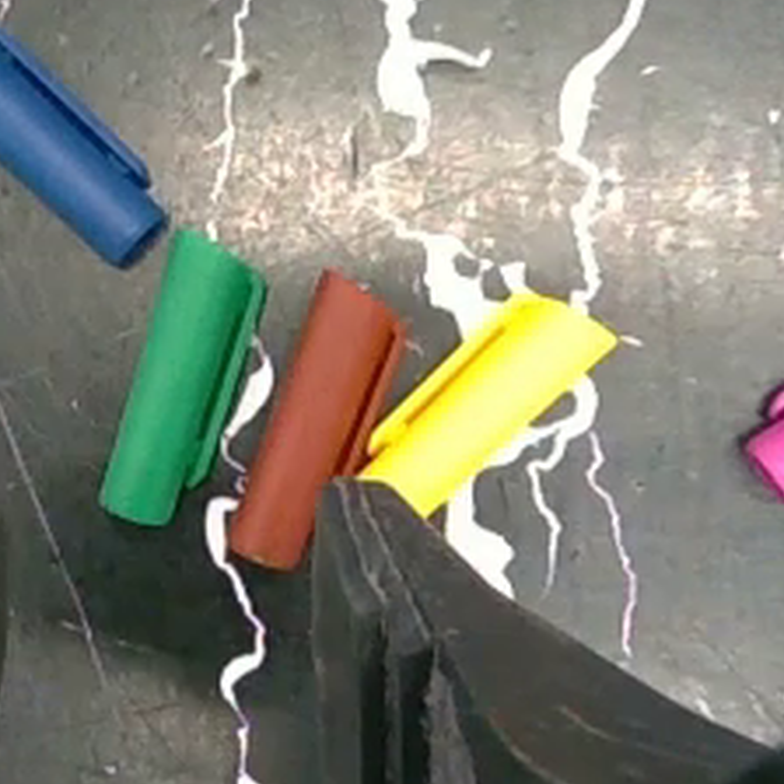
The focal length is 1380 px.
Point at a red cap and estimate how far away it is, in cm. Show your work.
Pixel: (327, 407)
Edges: (271, 564), (368, 294)
Span in pixels = √((368 − 271)² + (564 − 294)²) = 287 px
Real span ≈ 4.1 cm
Distance = focal length × real span / span in pixels = 1380 × 4.1 / 287 = 19.7 cm
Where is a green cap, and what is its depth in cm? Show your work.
Pixel: (211, 292)
Edges: (146, 521), (224, 249)
Span in pixels = √((224 − 146)² + (521 − 249)²) = 283 px
Real span ≈ 4.0 cm
Distance = focal length × real span / span in pixels = 1380 × 4.0 / 283 = 19.5 cm
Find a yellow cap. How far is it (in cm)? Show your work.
Pixel: (537, 344)
Edges: (446, 363), (516, 437)
Span in pixels = √((516 − 446)² + (437 − 363)²) = 102 px
Real span ≈ 1.5 cm
Distance = focal length × real span / span in pixels = 1380 × 1.5 / 102 = 20.3 cm
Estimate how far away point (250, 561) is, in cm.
20.4
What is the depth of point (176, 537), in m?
0.205
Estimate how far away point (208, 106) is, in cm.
20.2
